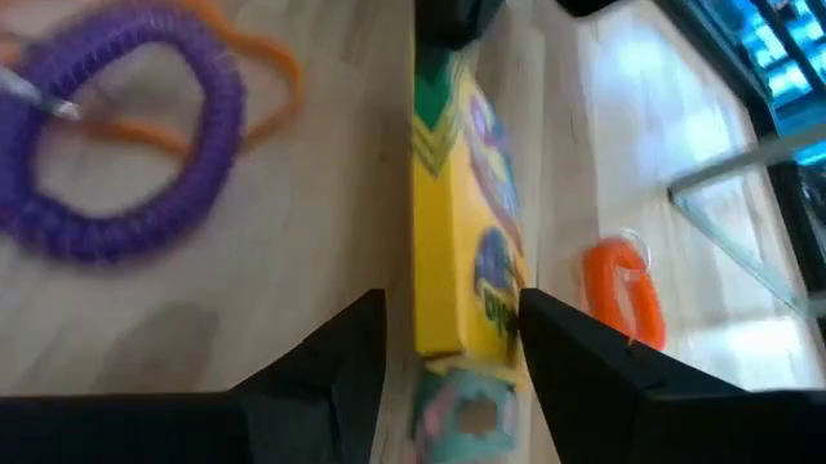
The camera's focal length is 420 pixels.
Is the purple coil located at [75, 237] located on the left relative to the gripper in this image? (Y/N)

Y.

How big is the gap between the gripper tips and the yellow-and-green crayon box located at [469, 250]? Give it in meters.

0.024 meters.

